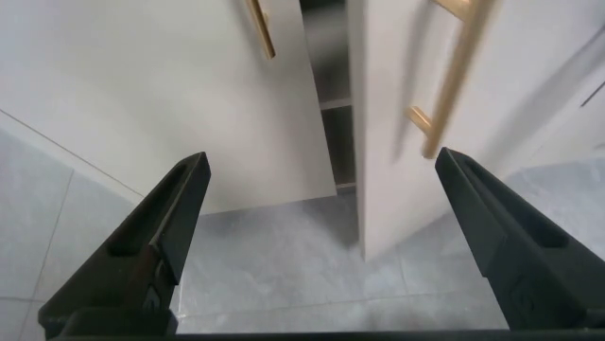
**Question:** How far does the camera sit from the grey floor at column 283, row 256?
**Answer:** around 74.2 centimetres

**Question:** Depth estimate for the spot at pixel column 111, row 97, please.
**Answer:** around 36.3 centimetres

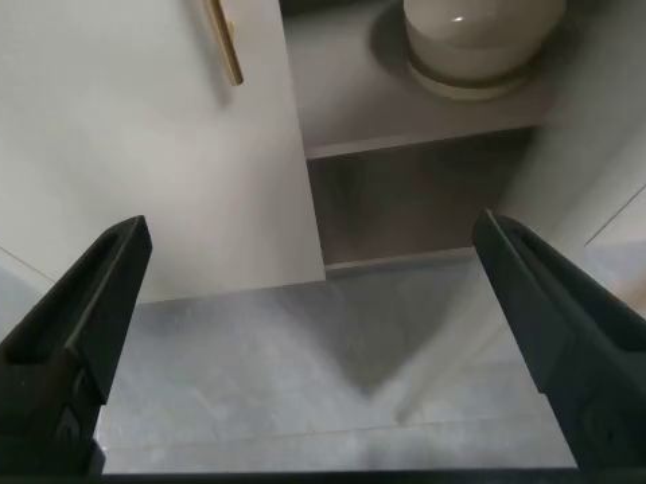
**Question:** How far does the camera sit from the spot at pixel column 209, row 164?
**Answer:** around 39.8 centimetres

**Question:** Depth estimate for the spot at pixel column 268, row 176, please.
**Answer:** around 42.2 centimetres

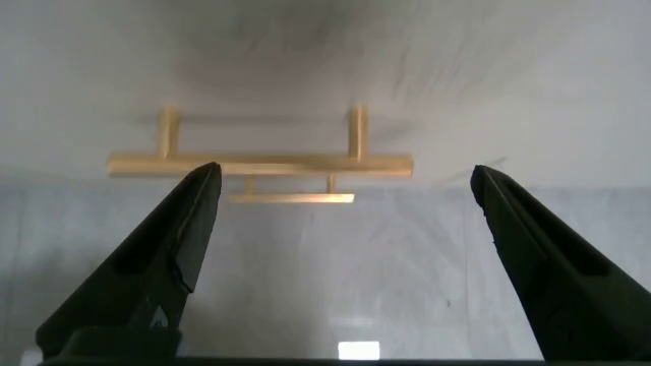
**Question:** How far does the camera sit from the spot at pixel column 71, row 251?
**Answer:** around 51.7 centimetres

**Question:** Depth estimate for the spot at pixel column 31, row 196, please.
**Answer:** around 52.8 centimetres

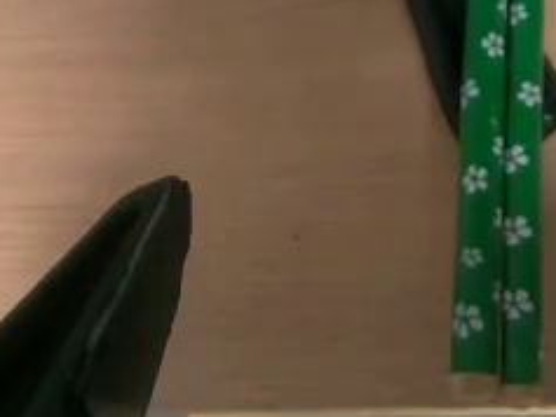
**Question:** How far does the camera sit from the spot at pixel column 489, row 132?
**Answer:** around 11.9 centimetres

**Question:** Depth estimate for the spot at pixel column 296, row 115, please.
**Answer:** around 14.3 centimetres

